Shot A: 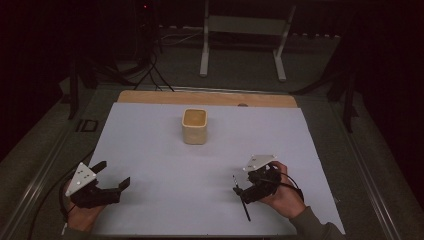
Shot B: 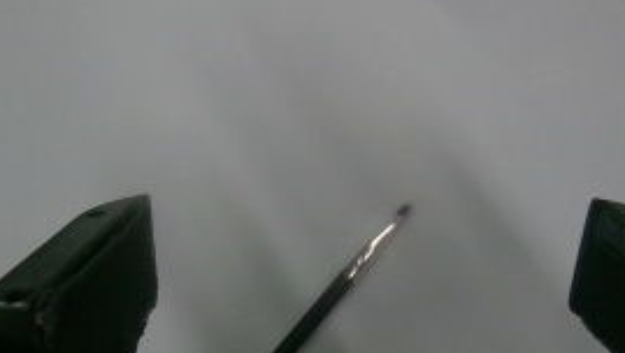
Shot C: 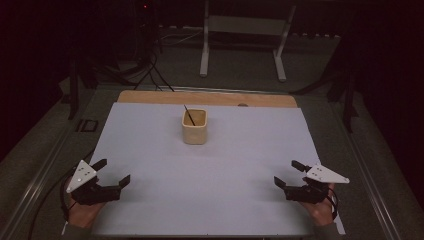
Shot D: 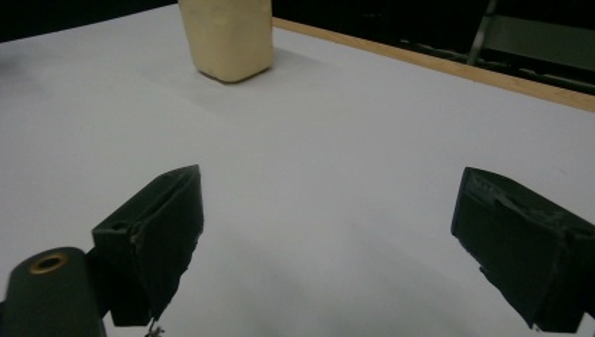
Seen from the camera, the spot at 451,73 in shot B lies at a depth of 213 millimeters.
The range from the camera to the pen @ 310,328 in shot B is 167 millimeters.
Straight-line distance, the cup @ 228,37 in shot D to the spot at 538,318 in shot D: 330 millimeters.
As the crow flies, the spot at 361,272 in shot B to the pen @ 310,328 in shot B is 27 millimeters.
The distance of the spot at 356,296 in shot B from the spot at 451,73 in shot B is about 102 millimeters.
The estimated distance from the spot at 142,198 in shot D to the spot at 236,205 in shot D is 148 millimeters.
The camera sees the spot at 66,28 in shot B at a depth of 207 millimeters.
